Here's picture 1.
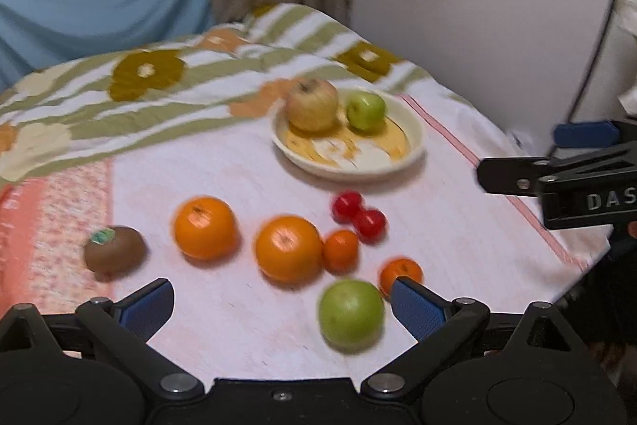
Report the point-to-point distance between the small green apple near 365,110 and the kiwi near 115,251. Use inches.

13.1 in

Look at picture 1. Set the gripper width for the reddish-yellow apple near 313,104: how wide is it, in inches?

2.5 in

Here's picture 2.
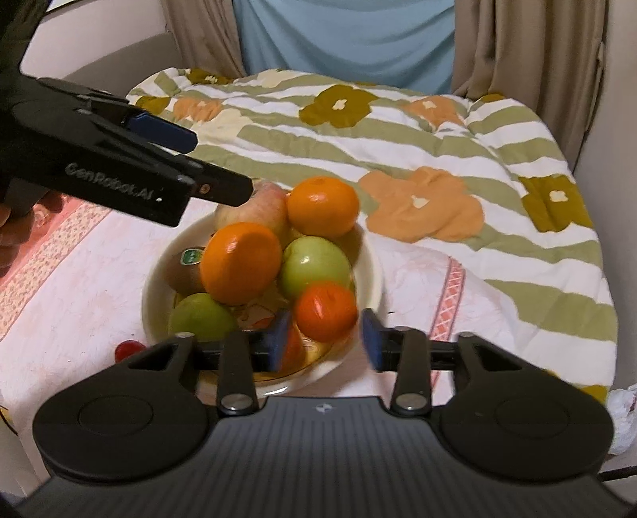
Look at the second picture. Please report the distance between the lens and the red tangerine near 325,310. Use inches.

5.3 in

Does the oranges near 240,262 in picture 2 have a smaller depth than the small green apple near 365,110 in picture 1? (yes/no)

yes

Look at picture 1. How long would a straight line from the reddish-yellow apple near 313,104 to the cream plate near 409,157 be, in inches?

5.1 in

